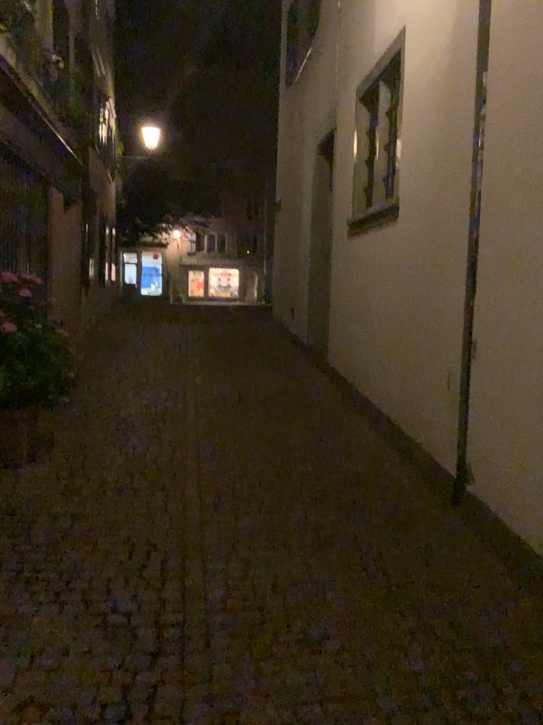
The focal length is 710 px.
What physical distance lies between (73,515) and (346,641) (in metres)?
1.85

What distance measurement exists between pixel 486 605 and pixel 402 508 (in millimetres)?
1130

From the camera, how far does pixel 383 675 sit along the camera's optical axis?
2592 mm

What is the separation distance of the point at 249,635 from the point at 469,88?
3.09 m

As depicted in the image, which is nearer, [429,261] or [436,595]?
[436,595]

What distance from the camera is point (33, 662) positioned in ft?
8.70

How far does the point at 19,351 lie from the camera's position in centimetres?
468

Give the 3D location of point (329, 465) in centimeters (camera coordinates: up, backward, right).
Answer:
(-70, -490, 40)

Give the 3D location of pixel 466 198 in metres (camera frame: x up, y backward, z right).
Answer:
(0.95, -4.05, 1.13)

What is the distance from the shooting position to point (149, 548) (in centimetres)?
367

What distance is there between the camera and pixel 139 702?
8.13ft

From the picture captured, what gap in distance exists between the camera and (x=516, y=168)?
3382 mm

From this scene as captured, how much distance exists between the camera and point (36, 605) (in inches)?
120

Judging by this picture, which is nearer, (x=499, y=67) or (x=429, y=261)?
(x=499, y=67)

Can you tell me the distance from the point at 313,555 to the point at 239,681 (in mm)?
1073

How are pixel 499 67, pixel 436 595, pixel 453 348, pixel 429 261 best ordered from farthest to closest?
pixel 429 261, pixel 453 348, pixel 499 67, pixel 436 595

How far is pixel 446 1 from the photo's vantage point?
427cm

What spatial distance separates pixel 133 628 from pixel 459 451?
206 centimetres

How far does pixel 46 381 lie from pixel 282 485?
1746 millimetres

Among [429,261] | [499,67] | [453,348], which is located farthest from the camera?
[429,261]

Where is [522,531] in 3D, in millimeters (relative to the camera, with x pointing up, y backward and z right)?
(-778, -3289, 1159)

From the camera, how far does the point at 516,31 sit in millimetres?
3349
